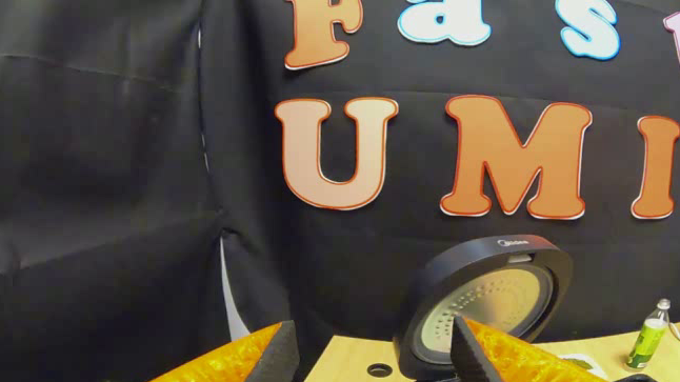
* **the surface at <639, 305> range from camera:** 0.607 m
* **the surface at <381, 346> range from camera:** 0.799 m
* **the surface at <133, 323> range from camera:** 0.614 m
